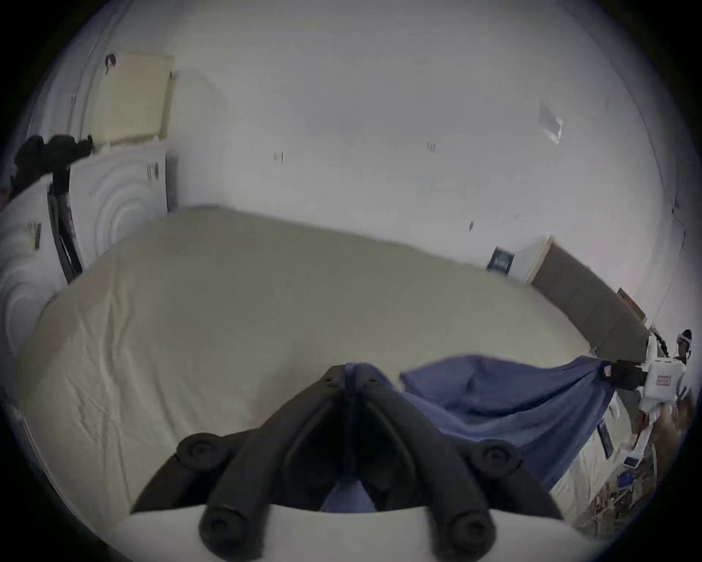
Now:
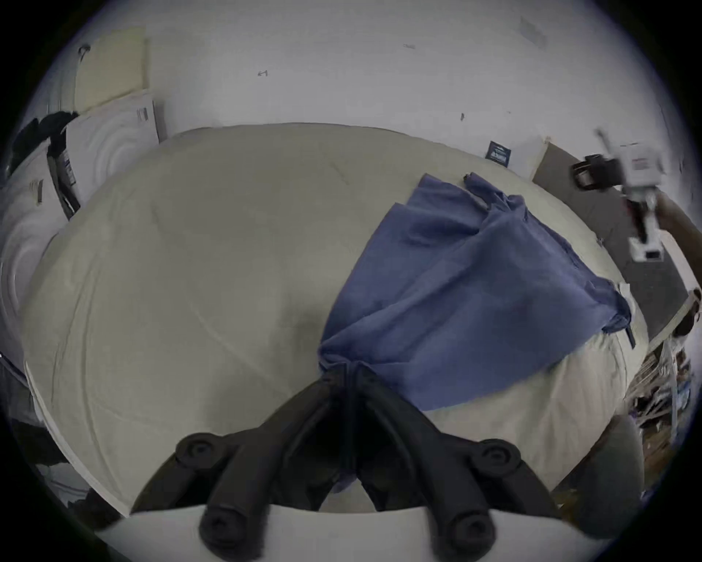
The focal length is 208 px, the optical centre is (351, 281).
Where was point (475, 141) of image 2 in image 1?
[479, 250]
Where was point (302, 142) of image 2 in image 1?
[308, 287]
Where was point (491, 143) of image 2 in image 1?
[496, 250]
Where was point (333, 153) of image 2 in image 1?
[340, 320]
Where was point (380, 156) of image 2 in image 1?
[386, 320]
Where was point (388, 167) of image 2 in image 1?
[393, 347]
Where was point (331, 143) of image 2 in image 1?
[337, 291]
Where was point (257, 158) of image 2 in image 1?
[260, 323]
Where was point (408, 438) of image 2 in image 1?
on the gripper
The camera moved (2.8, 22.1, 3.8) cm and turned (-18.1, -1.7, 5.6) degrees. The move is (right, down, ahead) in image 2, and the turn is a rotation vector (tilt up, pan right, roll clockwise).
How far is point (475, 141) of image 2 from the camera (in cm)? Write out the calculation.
Match in image 1: (479, 250)
Lens distortion: too large to triangulate
Depth by eye ≈ 82.3 cm
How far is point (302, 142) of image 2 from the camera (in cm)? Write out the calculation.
Match in image 1: (308, 287)
Lens distortion: too large to triangulate
Depth by eye ≈ 44.1 cm
